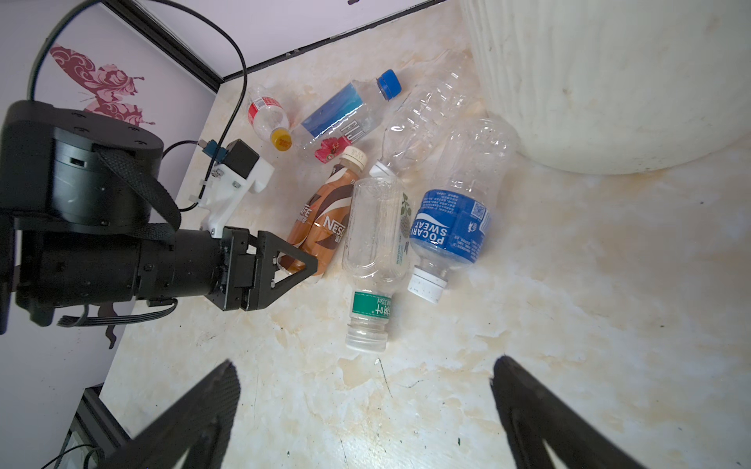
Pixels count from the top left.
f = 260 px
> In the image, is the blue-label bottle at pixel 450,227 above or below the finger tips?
Above
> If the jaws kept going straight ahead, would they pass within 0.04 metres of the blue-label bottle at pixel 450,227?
No
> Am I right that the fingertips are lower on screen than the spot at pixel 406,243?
Yes
